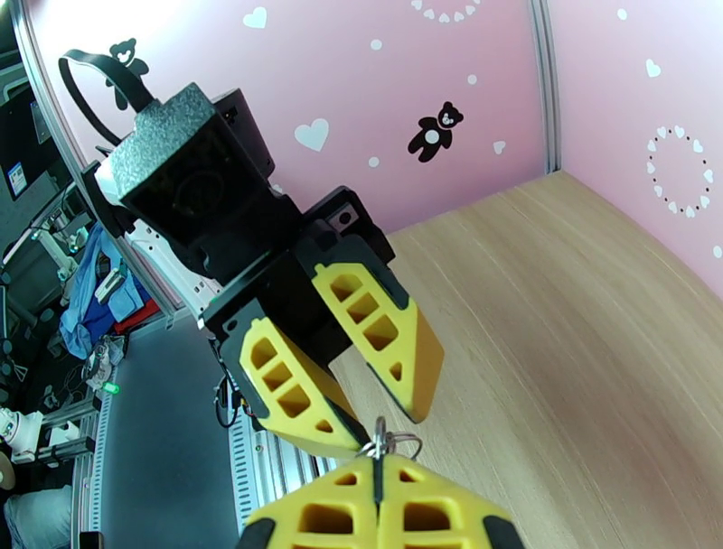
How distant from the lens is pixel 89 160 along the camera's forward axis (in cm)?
55.1

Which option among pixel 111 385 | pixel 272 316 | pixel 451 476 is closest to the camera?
pixel 272 316

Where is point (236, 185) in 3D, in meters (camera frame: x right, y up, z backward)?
(-0.051, 0.037, -0.130)

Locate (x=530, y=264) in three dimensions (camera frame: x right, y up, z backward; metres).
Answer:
(0.273, 0.039, -0.640)

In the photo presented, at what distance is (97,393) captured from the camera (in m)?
0.643

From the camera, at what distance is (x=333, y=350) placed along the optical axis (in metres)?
0.193

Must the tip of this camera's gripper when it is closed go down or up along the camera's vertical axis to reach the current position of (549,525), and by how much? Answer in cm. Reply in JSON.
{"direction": "down", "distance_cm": 22.6}

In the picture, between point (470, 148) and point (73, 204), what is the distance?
0.975m

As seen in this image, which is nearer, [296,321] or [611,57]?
[296,321]

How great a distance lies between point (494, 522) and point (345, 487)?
0.107 ft

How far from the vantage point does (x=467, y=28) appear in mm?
633

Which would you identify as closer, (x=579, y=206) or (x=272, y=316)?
(x=272, y=316)

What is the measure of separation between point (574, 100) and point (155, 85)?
34.61 inches

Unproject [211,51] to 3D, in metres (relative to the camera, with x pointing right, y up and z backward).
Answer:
(-0.297, 0.424, -0.534)

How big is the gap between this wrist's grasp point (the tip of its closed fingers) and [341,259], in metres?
0.086

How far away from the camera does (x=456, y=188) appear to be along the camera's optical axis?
854 millimetres

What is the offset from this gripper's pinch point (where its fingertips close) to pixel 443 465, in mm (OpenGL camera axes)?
(81, -174, -341)

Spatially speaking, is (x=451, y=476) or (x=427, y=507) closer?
(x=427, y=507)

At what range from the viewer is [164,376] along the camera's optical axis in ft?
2.147

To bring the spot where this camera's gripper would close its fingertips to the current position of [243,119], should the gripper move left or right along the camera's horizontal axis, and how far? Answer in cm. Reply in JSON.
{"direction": "left", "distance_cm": 7.7}

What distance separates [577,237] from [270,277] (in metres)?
0.662

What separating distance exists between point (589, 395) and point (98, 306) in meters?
1.065

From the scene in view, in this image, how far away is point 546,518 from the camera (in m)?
0.341

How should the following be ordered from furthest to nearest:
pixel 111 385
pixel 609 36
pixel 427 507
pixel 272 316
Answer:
pixel 111 385
pixel 609 36
pixel 272 316
pixel 427 507

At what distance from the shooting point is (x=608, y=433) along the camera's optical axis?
1.274 ft

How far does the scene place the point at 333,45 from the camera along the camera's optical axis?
59.8 centimetres

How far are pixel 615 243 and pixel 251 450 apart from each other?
72.9 cm
